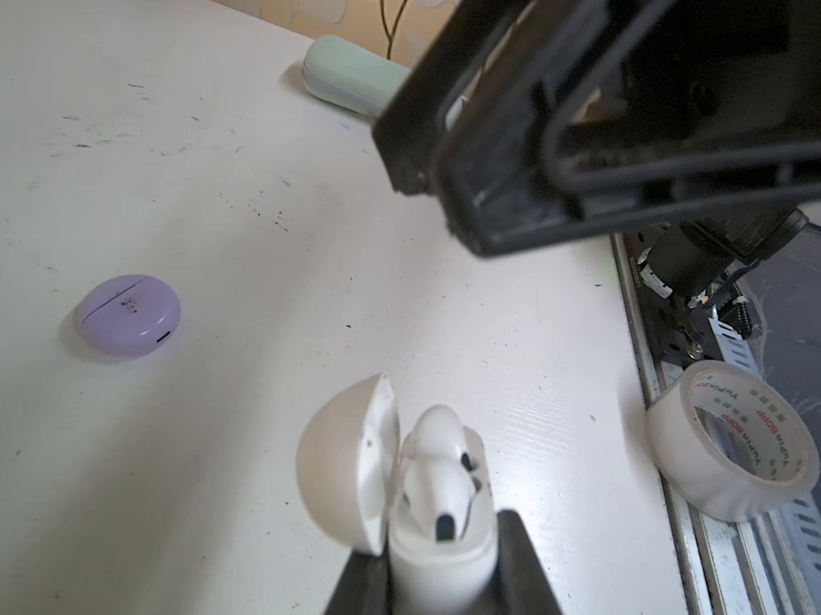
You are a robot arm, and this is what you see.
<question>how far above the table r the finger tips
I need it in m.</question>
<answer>0.153</answer>
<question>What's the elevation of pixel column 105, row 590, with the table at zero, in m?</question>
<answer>0.000</answer>
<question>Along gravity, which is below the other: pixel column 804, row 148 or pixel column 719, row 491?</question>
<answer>pixel column 719, row 491</answer>
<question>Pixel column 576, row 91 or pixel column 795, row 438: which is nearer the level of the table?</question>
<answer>pixel column 795, row 438</answer>
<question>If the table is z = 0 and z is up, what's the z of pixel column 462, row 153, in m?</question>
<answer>0.227</answer>
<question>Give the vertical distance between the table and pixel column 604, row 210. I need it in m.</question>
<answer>0.223</answer>
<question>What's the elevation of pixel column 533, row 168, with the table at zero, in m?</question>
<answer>0.227</answer>
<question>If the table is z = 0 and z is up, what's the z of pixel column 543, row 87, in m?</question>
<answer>0.235</answer>
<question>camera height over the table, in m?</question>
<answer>0.254</answer>
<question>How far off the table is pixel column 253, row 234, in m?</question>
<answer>0.000</answer>
